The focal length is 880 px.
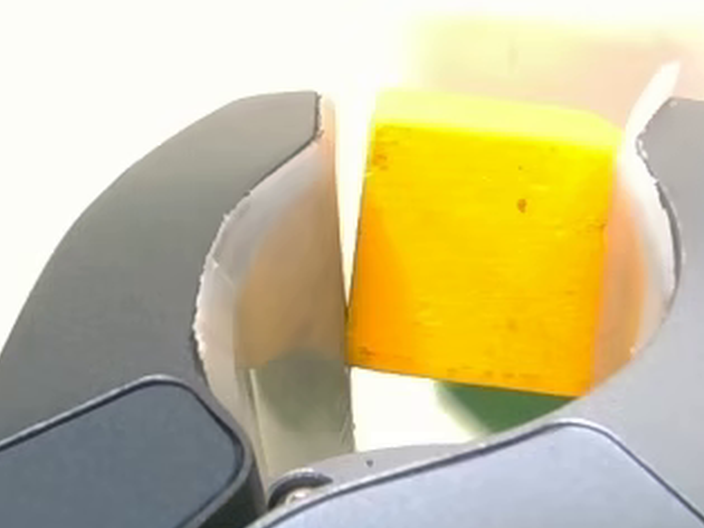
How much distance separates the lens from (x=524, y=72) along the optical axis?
0.182 metres

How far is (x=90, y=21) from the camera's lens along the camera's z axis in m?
0.195

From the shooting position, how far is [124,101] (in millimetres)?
206

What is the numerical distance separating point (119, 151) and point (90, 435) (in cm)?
15.4

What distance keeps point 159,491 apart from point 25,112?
0.170 meters

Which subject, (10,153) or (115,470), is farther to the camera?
(10,153)

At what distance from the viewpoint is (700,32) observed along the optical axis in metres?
0.170

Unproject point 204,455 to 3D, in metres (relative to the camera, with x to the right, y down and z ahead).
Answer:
(-0.012, 0.015, 0.070)

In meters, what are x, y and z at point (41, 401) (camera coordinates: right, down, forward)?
(-0.026, 0.012, 0.075)

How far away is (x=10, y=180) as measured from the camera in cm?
22.8

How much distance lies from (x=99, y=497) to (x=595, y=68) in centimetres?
14.3

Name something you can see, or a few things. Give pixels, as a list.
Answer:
- yellow cube [486, 238]

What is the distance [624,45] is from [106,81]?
4.63 inches

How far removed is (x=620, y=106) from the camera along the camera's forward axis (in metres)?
0.182

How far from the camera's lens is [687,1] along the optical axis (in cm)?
16.7

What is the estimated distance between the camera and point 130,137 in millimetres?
212
